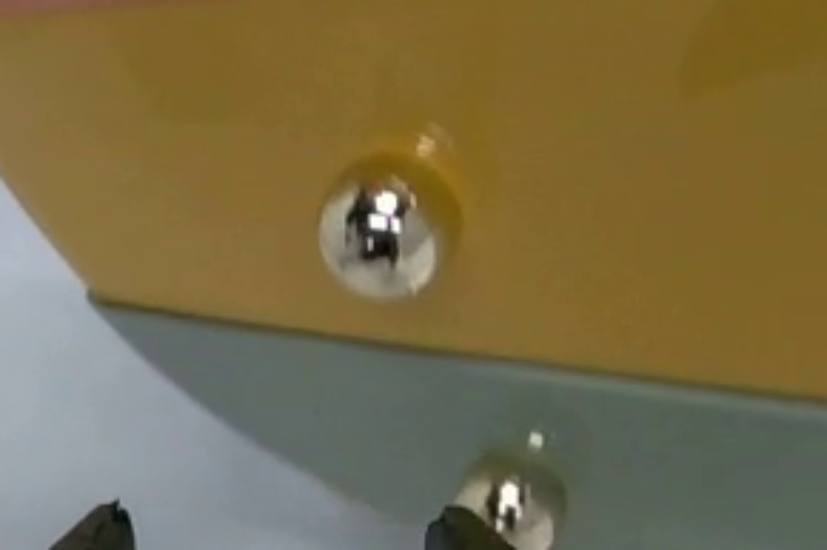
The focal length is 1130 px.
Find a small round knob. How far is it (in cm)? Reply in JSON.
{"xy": [377, 232], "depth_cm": 17.1}
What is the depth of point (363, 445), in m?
0.253
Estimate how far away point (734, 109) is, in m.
0.140
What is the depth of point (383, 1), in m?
0.153
